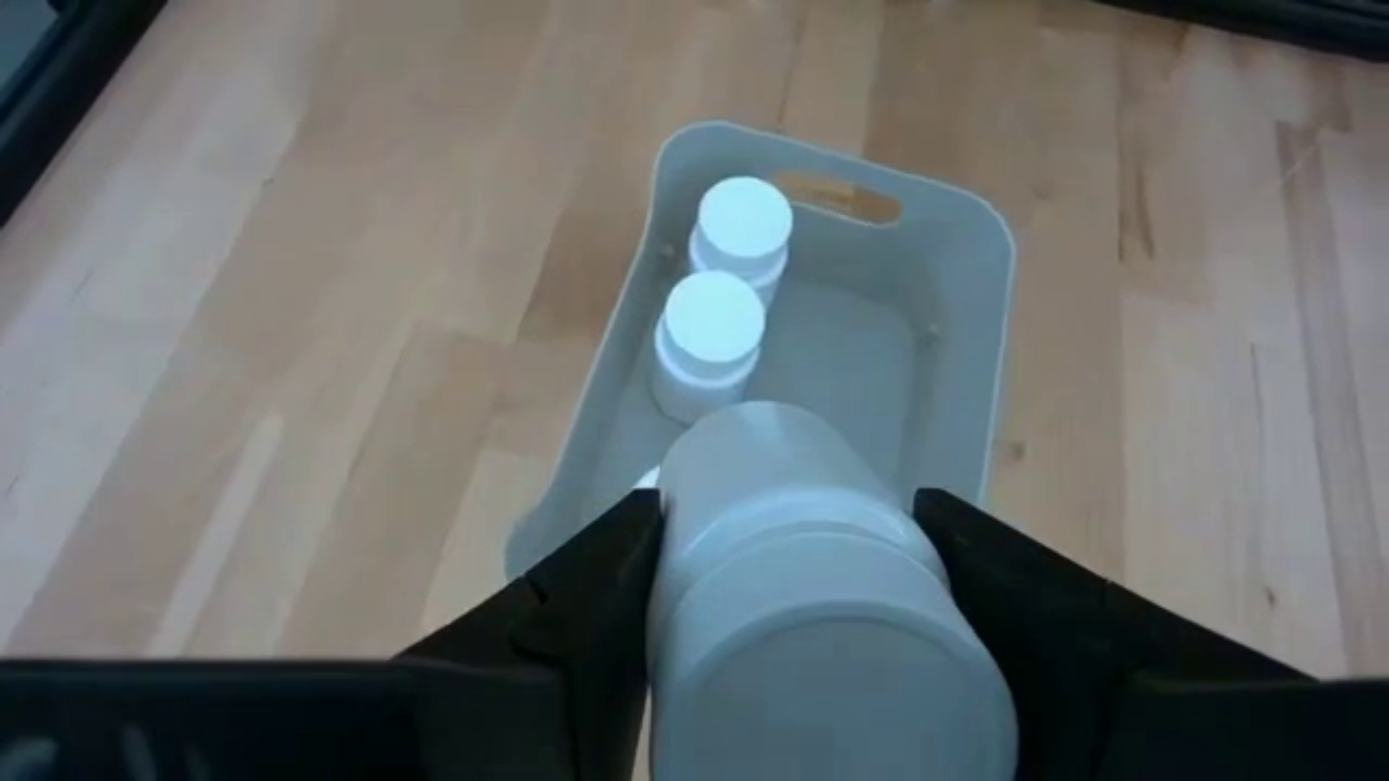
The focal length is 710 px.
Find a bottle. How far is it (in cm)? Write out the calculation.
Position in the image: (741, 237)
Edge pixels: (696, 220), (787, 251)
Span in pixels = sqrt((787 - 696)**2 + (251 - 220)**2) = 96 px
Actual span ~ 3.7 cm
Distance from the camera = focal length * actual span / span in pixels = 710 * 3.7 / 96 = 27.4 cm
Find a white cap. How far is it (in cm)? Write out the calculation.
Position in the image: (827, 680)
Edge pixels: (658, 656), (988, 656)
Span in pixels = 988 - 658 = 330 px
Actual span ~ 3.3 cm
Distance from the camera = focal length * actual span / span in pixels = 710 * 3.3 / 330 = 7.1 cm
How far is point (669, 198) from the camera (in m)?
0.301
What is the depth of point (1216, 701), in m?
0.046
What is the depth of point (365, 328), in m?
0.317
